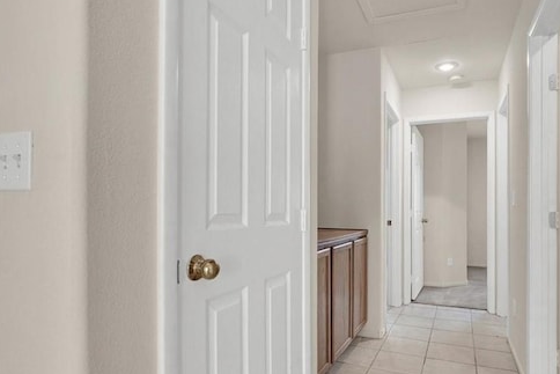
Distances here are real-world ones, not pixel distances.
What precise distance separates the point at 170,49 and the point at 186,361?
74cm

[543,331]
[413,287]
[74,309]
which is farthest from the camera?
[413,287]

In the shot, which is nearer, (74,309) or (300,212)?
(74,309)

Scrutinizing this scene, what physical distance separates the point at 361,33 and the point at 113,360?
2.92 metres

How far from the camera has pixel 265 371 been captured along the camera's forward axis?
1.31m

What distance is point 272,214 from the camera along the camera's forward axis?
1.39 m

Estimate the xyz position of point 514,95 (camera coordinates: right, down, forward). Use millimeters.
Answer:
(1781, -694, 2807)

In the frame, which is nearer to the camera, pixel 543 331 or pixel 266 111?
pixel 266 111

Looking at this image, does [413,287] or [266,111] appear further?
[413,287]

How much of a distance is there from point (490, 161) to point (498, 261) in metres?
1.04

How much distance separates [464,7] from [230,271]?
8.20 ft

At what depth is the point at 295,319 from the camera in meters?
1.55

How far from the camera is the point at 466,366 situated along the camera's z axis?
2.55 m

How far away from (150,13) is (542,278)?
90.6 inches

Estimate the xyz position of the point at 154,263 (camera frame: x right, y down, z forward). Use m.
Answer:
(-0.27, 0.17, 0.85)

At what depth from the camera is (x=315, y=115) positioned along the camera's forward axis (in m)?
1.81

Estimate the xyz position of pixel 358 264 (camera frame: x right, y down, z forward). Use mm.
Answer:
(609, 602, 2908)

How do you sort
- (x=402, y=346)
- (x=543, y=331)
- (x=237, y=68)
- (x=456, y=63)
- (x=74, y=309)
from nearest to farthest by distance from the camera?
(x=74, y=309)
(x=237, y=68)
(x=543, y=331)
(x=402, y=346)
(x=456, y=63)

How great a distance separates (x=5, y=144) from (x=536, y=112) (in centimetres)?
244

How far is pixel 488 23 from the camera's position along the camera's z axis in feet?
9.11

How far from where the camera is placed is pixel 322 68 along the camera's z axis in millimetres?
3541

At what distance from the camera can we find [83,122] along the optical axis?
0.71 meters

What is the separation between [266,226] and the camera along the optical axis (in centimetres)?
134
